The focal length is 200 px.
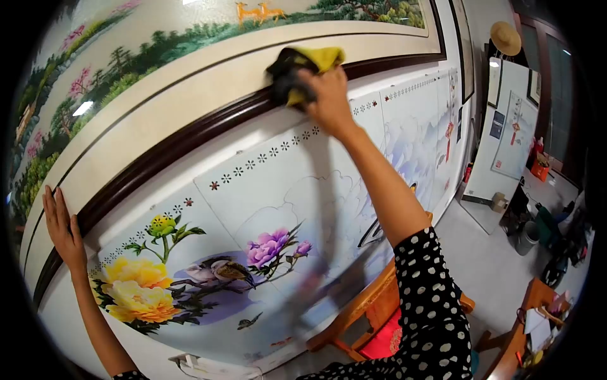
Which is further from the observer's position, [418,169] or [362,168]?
[418,169]

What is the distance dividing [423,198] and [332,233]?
2.420ft

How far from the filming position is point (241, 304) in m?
0.47

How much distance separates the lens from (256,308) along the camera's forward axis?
51.0 centimetres

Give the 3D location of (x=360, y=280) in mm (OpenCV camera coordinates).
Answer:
(278, 495, 839)

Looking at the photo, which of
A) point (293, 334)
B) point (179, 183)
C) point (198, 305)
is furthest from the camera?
point (293, 334)

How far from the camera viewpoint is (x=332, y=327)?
409mm

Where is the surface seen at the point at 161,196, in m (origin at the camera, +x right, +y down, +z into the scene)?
(-0.259, 0.030, 0.281)

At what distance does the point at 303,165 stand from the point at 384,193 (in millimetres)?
188

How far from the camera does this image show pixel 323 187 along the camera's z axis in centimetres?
47.5

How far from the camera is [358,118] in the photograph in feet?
1.51

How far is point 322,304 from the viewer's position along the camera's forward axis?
0.75 m

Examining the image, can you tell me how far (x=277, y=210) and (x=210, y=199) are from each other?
15.2cm

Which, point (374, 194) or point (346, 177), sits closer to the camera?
point (374, 194)

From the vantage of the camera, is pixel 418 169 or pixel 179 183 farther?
pixel 418 169

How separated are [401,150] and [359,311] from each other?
1.812 feet

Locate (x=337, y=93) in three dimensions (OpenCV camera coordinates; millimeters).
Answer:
(58, -149, 310)

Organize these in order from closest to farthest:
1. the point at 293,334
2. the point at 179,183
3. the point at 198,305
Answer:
the point at 179,183
the point at 198,305
the point at 293,334

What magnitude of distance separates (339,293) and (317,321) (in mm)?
200

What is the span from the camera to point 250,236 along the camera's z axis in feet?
1.35

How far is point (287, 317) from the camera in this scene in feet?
2.07

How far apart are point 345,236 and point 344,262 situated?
5.87 inches

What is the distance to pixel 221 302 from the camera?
0.42m
